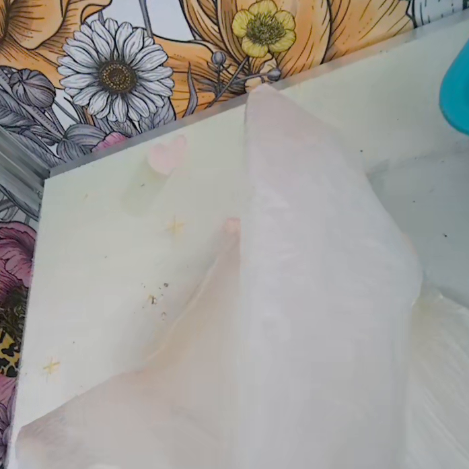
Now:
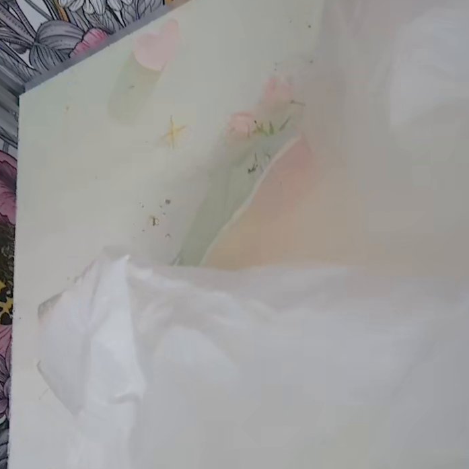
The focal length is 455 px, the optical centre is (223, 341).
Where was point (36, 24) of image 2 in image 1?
[66, 125]
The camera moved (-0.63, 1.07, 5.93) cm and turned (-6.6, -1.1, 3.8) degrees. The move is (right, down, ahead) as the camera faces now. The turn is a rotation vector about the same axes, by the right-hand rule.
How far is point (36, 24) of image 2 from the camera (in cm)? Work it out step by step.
Match in image 1: (66, 125)
Lens distortion: small, but non-square pixels can throw off triangulation
Depth ≈ 48.1 cm
